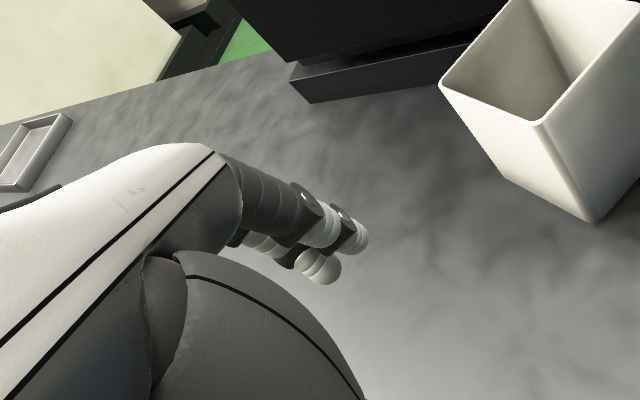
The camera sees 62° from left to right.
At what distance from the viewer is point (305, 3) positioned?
52.4cm

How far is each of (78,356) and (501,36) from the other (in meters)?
0.411

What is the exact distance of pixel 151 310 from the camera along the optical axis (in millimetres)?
80

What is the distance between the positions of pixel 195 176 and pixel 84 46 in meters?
3.116

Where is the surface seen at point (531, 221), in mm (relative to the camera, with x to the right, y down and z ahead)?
(174, 18, 444)

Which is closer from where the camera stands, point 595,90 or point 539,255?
point 595,90

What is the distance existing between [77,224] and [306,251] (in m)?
0.135

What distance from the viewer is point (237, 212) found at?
121 millimetres

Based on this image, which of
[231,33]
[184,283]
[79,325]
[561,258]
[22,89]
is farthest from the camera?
[231,33]

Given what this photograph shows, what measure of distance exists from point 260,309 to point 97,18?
322.4cm

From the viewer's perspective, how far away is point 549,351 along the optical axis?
1.254ft

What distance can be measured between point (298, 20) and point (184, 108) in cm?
50.6

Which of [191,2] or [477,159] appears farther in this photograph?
[191,2]

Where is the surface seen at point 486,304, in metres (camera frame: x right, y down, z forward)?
(0.133, 0.084, 0.430)

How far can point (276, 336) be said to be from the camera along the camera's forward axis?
8.7 cm

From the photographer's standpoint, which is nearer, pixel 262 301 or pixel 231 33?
pixel 262 301

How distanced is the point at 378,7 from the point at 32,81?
2676 millimetres

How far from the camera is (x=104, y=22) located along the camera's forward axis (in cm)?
293.8

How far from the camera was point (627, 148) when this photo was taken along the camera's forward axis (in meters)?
0.380

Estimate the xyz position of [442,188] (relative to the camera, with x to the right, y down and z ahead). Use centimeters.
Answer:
(11.8, -1.1, 52.0)

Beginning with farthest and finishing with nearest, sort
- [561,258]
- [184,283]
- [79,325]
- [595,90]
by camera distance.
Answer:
[561,258] > [595,90] > [184,283] > [79,325]

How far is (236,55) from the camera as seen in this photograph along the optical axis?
3.141 metres

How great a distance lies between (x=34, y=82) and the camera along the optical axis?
8.815ft
